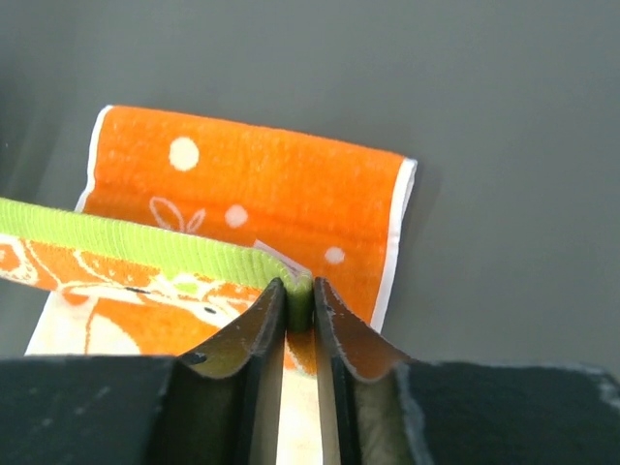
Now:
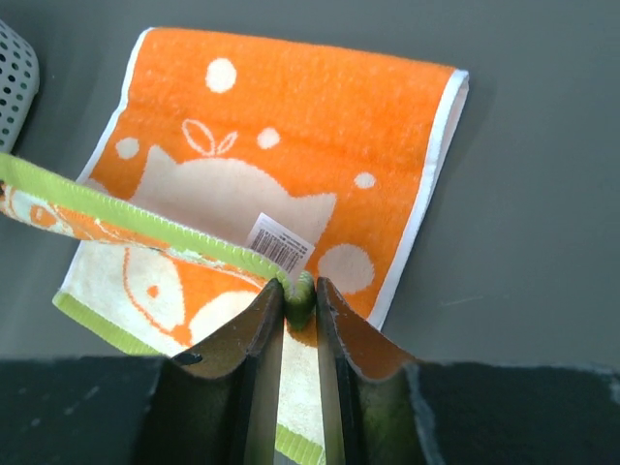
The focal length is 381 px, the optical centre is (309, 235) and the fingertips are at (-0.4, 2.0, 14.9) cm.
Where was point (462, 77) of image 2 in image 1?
[413, 163]
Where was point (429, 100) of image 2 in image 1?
[386, 179]
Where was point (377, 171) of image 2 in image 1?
[345, 246]
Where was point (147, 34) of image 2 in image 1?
[106, 114]
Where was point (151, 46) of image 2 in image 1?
[112, 127]
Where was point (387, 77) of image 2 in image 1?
[346, 159]
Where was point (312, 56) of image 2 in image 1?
[272, 138]
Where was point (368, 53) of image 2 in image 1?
[326, 139]
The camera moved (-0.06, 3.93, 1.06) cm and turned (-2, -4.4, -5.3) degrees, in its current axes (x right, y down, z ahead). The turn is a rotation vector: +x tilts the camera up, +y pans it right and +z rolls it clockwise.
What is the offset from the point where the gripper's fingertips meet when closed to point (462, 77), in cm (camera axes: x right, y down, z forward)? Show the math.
Match in image 1: (413, 163)
Lens distortion: small
Corrected for the turn = (413, 163) rotated by (2, 4.4, 5.3) degrees = (453, 159)
Shift in y = 159 − 77 = 82 px
Pixels from centre = 159 − 235 = -76 px
Depth = (focal length × move down − pixels from centre × move ahead) ÷ shift = (381 × 3.93 − (-76) × 1.06) ÷ 82 = (1497.33 − (-80.56)) ÷ 82 = 1577.89 ÷ 82 = 19.2 cm
Right of the camera = (x − centre x) × depth ÷ focal length = (462 − 309) × 19.2 ÷ 381 = 7.7 cm
Down from the camera = (y − centre y) × depth ÷ focal length = (77 − 235) × 19.2 ÷ 381 = -8.0 cm
Offset = (right, down, depth) − fingertips = (7.7, -8.0, 19.2) − (-0.4, 2.0, 14.9) = (8.1, -10.0, 4.3) cm
Would the fingertips close on that exact spot? no
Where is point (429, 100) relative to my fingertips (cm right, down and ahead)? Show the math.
Match in image 1: (386, 179)
Lens distortion: small
Corrected for the turn = (386, 179) rotated by (2, 4.4, 5.3) degrees = (423, 173)
Shift in y = 173 − 100 = 73 px
Pixels from centre = 173 − 235 = -62 px
Depth = (focal length × move down − pixels from centre × move ahead) ÷ shift = (381 × 3.93 − (-62) × 1.06) ÷ 73 = (1497.33 − (-65.72)) ÷ 73 = 1563.05 ÷ 73 = 21.4 cm
Right of the camera = (x − centre x) × depth ÷ focal length = (429 − 309) × 21.4 ÷ 381 = 6.7 cm
Down from the camera = (y − centre y) × depth ÷ focal length = (100 − 235) × 21.4 ÷ 381 = -7.6 cm
Offset = (right, down, depth) − fingertips = (6.7, -7.6, 21.4) − (-0.4, 2.0, 14.9) = (7.1, -9.6, 6.5) cm
Would the fingertips close on that exact spot? no
